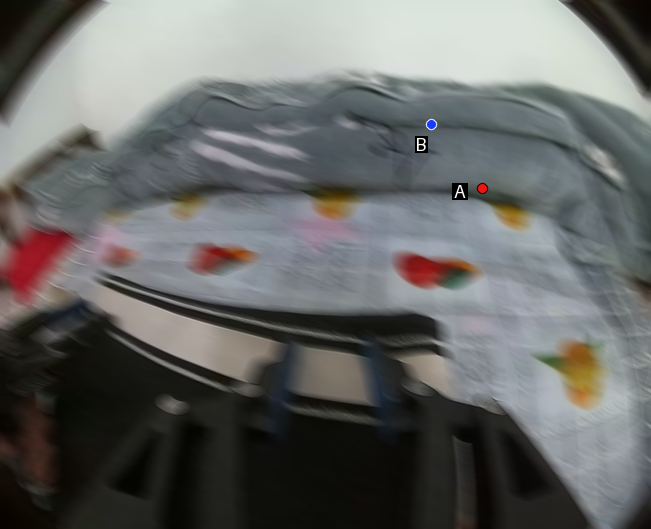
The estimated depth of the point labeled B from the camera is 0.232 meters.
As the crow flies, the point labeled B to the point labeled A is 0.103 meters.
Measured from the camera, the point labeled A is 0.261 meters away.
